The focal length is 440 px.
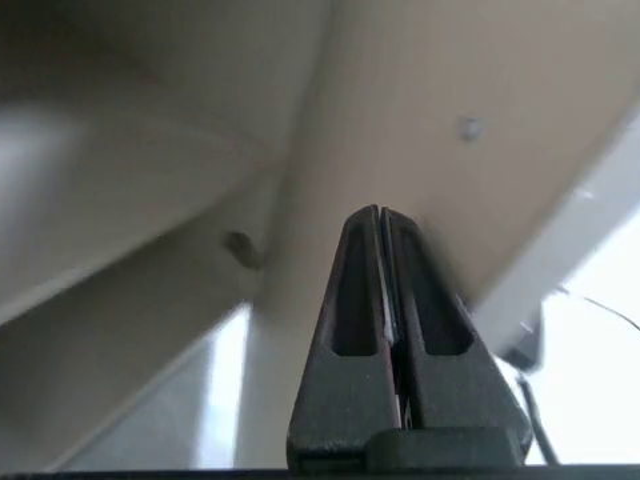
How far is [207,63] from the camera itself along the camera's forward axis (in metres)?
0.509

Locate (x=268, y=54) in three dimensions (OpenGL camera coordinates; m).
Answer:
(-0.053, 0.194, -0.459)

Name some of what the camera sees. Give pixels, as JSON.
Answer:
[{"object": "pale inner cabinet panel", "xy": [483, 108]}]

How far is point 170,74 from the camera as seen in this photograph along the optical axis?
54.5cm

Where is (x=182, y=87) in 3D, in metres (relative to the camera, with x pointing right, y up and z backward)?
(-0.168, 0.187, -0.545)

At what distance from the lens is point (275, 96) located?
0.478m

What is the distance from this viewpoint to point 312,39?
423 millimetres

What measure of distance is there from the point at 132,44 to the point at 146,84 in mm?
60

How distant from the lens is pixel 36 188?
14.56 inches

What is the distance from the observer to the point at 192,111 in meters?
0.533

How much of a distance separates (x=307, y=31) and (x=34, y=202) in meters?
0.282

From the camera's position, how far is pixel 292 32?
16.98 inches

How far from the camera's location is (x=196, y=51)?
51.0 cm

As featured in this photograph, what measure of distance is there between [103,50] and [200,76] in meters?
0.152

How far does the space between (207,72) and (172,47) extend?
0.183ft
